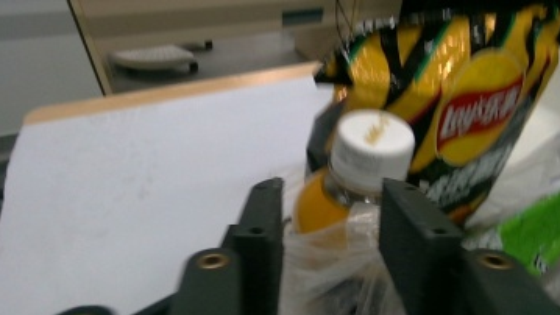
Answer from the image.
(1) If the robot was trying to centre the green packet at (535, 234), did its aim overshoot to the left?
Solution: yes
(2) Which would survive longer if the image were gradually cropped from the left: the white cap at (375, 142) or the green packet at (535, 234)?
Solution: the green packet
